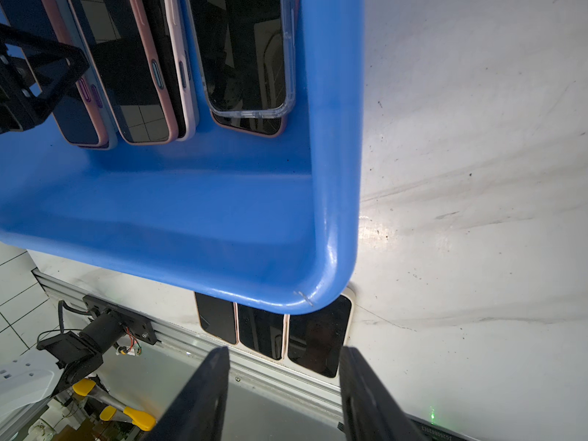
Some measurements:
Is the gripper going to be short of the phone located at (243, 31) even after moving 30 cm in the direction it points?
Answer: No.
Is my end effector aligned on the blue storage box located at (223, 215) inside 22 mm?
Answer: No.
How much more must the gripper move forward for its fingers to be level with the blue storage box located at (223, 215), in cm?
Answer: 12.0 cm along the approach axis.
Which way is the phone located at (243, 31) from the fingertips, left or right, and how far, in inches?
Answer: Maybe 1.2 in to the left.
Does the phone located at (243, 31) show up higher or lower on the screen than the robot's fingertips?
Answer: In the photo, the phone located at (243, 31) appears higher than the robot's fingertips.
